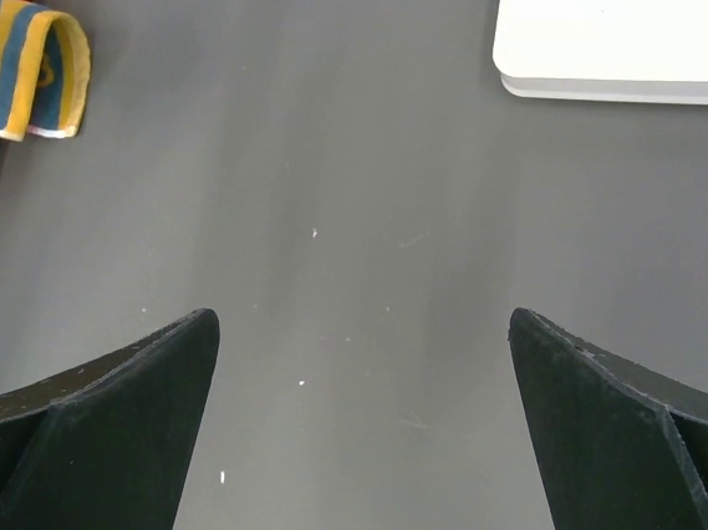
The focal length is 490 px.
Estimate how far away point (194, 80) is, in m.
0.410
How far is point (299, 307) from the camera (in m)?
0.348
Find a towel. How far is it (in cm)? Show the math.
Location: (34, 56)
Edge pixels: (34, 4), (34, 132)
Apparent span = 132 - 4 = 128 px
Actual span ≈ 10.9 cm
Distance = focal length · actual span / apparent span = 490 · 10.9 / 128 = 41.7 cm
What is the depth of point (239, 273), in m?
0.367
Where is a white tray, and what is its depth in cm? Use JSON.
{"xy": [667, 31], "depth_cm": 28.6}
